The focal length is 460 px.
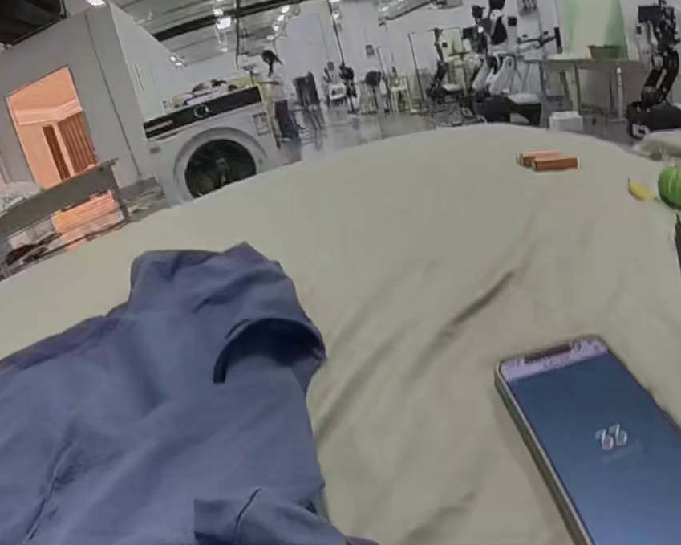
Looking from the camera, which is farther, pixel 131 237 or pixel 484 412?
pixel 131 237

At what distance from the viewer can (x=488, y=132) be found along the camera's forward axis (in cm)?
105.0

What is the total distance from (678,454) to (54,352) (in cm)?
53.3

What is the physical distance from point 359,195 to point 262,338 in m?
0.423

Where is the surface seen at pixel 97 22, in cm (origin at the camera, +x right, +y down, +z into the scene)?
(-351.4, -390.7, 565.8)

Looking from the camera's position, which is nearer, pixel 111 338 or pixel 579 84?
pixel 111 338

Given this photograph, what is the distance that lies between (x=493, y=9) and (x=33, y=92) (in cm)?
637.7

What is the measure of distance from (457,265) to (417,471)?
0.733ft

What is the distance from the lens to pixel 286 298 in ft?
1.197

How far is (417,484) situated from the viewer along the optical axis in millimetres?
196

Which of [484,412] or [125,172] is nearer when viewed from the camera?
[484,412]

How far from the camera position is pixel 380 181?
742 millimetres

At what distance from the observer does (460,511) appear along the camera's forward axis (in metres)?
0.177

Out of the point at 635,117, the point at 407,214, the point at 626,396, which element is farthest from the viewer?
the point at 635,117

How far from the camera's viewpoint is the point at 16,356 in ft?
1.427

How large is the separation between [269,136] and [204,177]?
14.82 inches

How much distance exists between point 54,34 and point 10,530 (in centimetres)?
768.2

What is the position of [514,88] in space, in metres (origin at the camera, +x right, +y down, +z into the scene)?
(1.909, -2.144, 4.736)

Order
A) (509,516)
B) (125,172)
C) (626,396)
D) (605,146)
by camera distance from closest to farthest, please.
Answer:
(509,516) < (626,396) < (605,146) < (125,172)

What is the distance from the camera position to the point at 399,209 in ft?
1.904

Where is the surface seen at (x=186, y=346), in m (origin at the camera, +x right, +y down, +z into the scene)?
(-0.123, 0.056, 0.348)

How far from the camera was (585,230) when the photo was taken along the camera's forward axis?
0.410m

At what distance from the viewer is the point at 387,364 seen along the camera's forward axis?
28.7 cm
